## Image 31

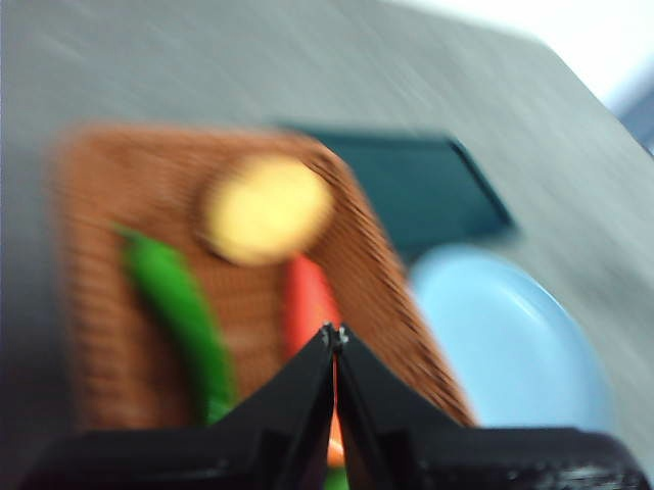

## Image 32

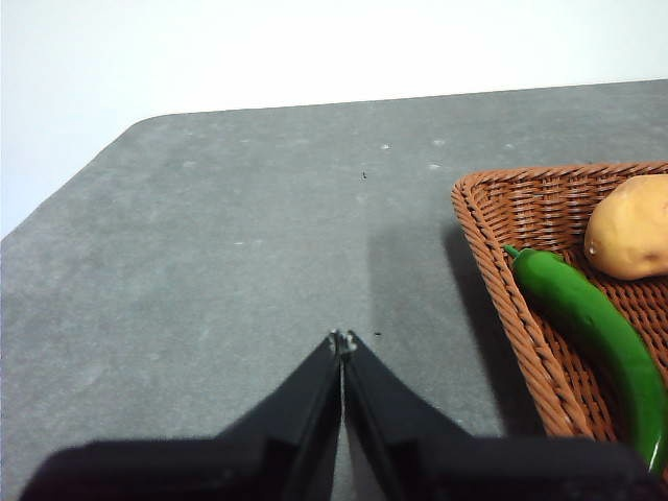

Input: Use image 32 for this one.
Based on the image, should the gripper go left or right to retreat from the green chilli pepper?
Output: Left
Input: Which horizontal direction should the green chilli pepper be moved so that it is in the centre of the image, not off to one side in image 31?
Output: Right
